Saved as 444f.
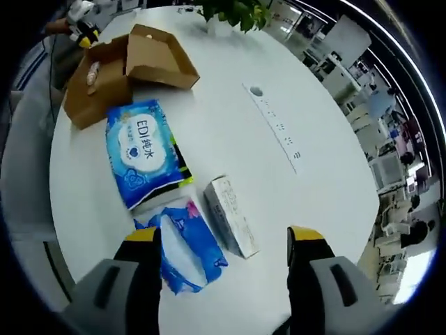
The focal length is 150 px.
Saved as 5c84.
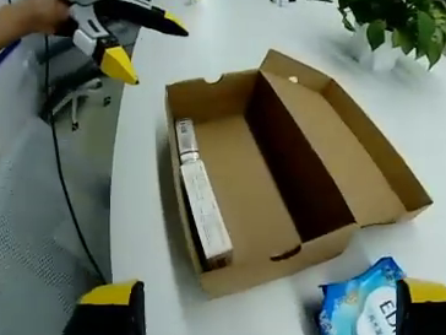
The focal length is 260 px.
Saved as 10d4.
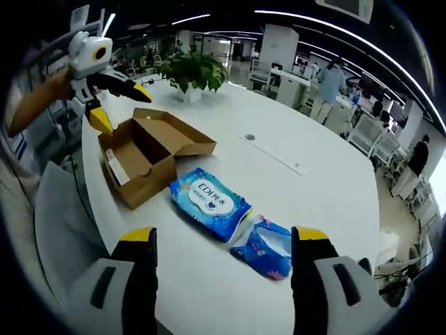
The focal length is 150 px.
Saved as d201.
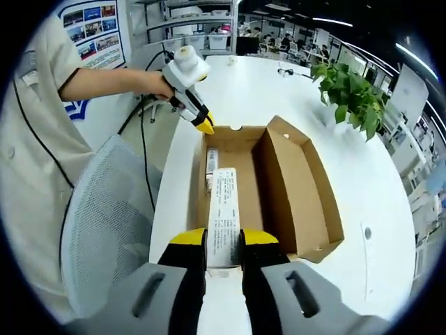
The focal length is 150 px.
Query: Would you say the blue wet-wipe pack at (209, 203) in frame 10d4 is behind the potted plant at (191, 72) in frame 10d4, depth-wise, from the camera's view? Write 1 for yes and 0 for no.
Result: 0
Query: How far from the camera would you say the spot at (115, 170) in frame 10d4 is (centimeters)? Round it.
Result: 31
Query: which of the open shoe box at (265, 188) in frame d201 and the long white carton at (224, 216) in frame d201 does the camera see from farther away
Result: open shoe box
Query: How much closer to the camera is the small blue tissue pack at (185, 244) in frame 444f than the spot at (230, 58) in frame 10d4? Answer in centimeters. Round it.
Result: 477
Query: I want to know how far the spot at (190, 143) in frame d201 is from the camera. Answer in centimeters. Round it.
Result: 43
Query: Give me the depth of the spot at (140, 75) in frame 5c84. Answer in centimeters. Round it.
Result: 59
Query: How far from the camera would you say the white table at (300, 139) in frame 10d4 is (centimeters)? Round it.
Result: 61
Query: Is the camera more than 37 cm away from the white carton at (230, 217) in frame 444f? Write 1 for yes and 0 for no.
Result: 0
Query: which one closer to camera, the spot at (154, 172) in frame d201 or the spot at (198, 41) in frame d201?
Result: spot at (154, 172) in frame d201
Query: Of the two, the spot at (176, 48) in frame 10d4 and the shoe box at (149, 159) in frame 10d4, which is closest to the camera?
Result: shoe box at (149, 159) in frame 10d4
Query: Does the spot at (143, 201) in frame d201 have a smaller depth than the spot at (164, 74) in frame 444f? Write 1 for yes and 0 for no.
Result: 0
